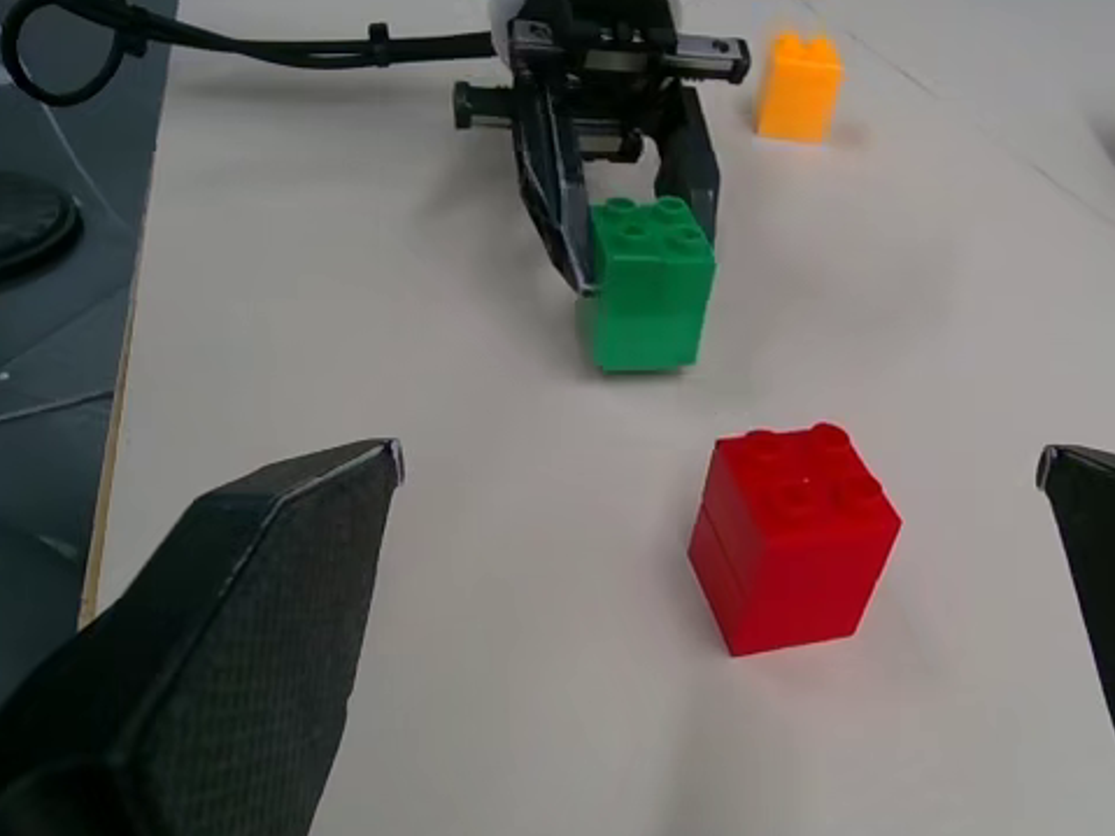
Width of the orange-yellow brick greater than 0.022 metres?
Yep.
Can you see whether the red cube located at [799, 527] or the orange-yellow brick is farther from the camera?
The orange-yellow brick.
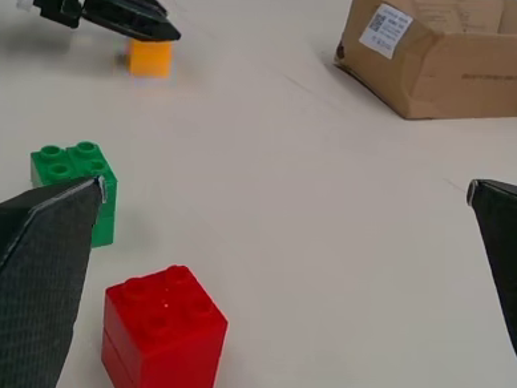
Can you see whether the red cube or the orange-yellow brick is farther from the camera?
The orange-yellow brick.
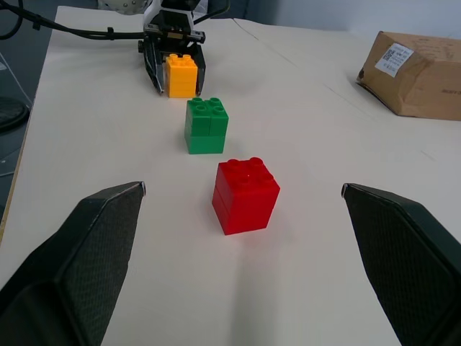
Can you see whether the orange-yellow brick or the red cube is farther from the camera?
The orange-yellow brick.
